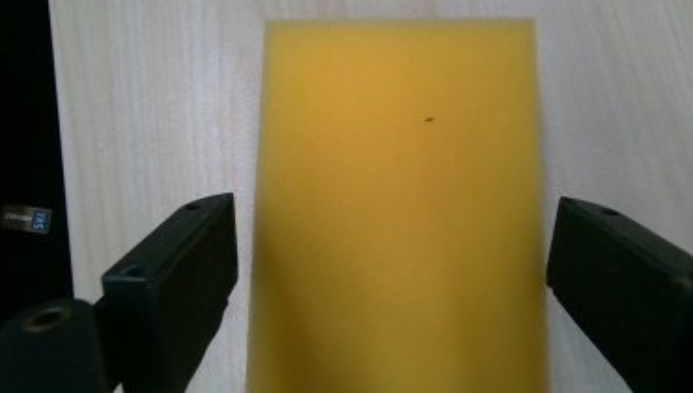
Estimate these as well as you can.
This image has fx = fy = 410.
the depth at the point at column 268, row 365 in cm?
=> Estimated at 7.8 cm.
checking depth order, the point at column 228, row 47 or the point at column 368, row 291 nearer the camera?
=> Should be the point at column 368, row 291.
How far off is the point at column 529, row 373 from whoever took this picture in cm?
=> Roughly 7.5 cm from the viewpoint.
